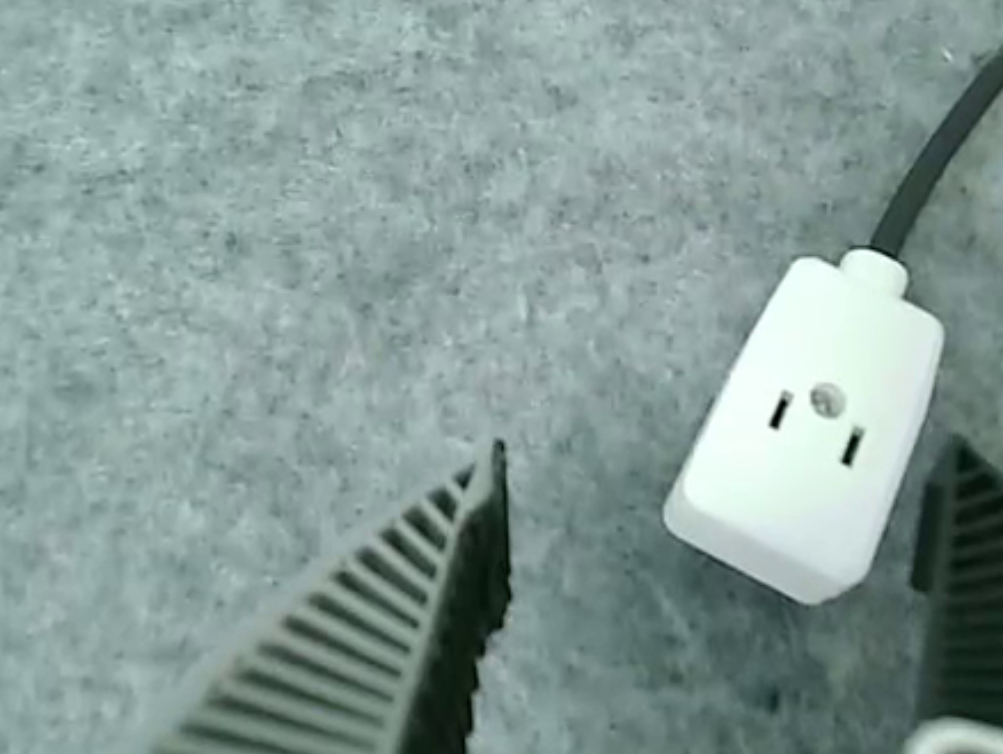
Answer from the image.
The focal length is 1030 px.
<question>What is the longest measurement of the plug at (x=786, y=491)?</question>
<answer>about 2.2in</answer>
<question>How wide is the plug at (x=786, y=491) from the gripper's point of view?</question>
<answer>about 1.2in</answer>
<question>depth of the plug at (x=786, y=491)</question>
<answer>about 5.9in</answer>
